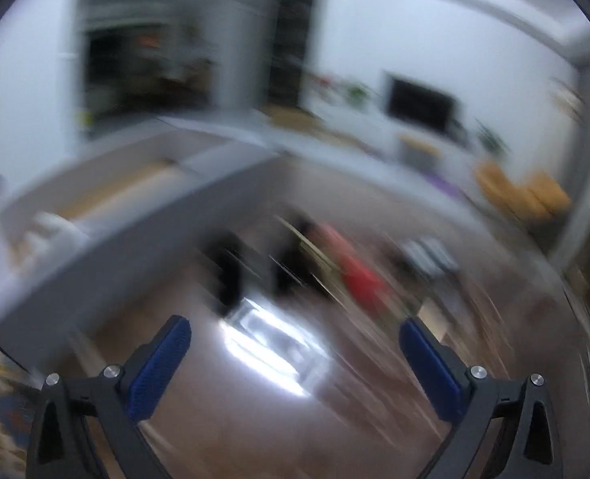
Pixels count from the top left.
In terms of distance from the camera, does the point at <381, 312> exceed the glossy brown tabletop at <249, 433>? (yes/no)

Yes.

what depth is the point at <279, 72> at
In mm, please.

Approximately 2718 millimetres.

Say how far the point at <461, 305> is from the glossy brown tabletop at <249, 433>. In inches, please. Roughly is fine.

Approximately 12 inches.

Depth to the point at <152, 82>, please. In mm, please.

Approximately 3018 millimetres.

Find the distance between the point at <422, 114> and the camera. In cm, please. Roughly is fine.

Approximately 223 centimetres.

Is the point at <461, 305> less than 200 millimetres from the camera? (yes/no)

No.

